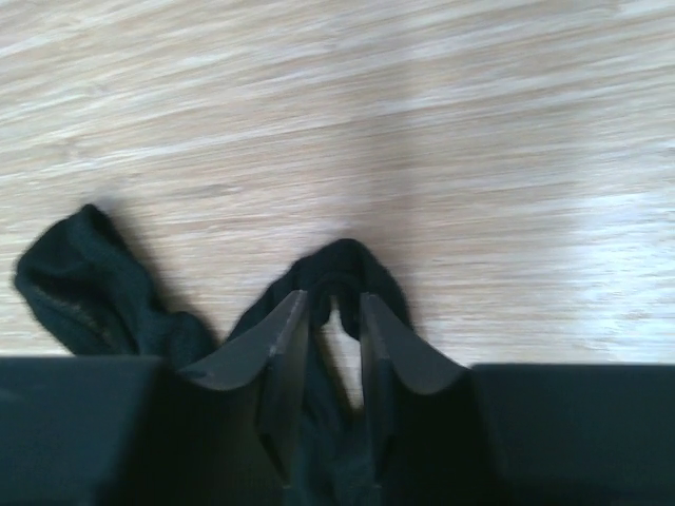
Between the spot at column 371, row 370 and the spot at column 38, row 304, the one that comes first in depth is the spot at column 371, row 370.
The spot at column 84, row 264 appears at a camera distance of 20.3 centimetres.
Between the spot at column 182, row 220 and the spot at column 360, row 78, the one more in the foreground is the spot at column 360, row 78.
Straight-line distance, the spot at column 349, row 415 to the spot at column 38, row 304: 16.5 centimetres.
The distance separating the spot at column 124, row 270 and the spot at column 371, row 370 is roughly 15.2 centimetres.
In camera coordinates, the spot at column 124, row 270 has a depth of 20.4 centimetres.
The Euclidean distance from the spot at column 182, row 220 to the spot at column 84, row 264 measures 5.5 centimetres.
